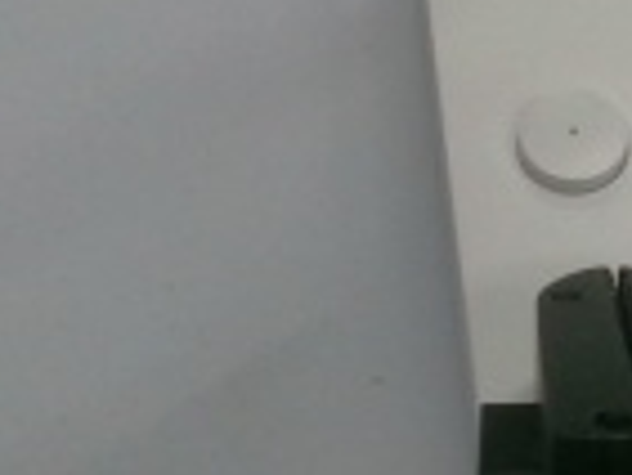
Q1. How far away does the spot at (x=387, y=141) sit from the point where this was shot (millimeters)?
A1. 166mm.

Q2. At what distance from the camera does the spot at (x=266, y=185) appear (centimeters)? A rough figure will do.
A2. 17cm.

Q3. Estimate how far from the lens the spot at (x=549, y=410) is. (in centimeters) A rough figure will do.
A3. 8cm.

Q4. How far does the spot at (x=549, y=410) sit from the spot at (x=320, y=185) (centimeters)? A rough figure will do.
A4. 9cm.

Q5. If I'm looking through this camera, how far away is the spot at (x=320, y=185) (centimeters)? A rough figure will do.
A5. 16cm.

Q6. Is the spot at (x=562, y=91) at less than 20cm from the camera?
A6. Yes.

